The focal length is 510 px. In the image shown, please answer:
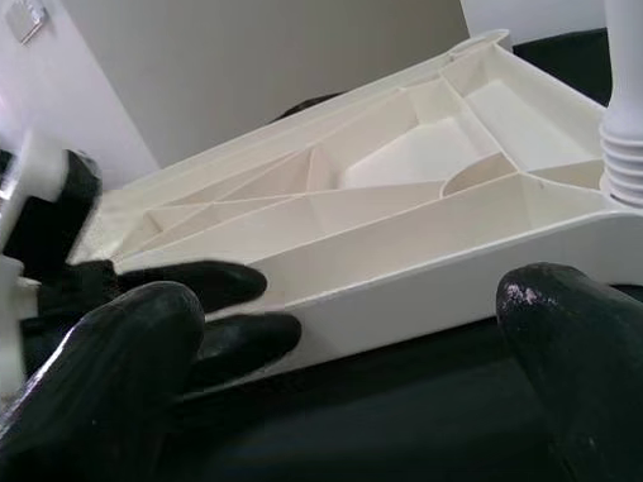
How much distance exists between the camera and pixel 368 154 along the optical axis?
0.390m

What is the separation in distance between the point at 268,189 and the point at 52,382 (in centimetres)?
32.6

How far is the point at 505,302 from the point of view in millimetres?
98

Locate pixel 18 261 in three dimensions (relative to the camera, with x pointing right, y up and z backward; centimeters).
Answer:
(-10.8, -0.7, -17.8)

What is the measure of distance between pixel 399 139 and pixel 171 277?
221 millimetres

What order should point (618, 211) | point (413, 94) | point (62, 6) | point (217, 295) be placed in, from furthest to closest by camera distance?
point (62, 6), point (413, 94), point (217, 295), point (618, 211)

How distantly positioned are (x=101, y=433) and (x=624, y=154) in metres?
0.170

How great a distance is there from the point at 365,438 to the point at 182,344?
0.107 m

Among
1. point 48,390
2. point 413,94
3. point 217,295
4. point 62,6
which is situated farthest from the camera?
point 62,6

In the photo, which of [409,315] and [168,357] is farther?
[409,315]

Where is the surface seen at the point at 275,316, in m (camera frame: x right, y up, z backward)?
(-0.018, -0.029, -0.199)

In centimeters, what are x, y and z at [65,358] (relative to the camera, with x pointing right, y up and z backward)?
(-3.5, -1.6, -6.9)

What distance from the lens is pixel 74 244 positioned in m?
0.182

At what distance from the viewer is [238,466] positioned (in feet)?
0.606

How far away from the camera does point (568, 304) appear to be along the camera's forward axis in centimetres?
8.0

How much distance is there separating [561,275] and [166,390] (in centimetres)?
7.0

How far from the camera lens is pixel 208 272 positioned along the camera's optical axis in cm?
23.7

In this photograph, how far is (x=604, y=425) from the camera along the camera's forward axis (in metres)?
0.068

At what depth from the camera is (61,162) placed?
0.167 m

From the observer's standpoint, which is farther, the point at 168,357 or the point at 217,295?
the point at 217,295

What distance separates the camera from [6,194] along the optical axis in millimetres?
163

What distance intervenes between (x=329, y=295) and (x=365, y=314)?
0.016 metres

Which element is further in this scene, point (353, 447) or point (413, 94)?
point (413, 94)
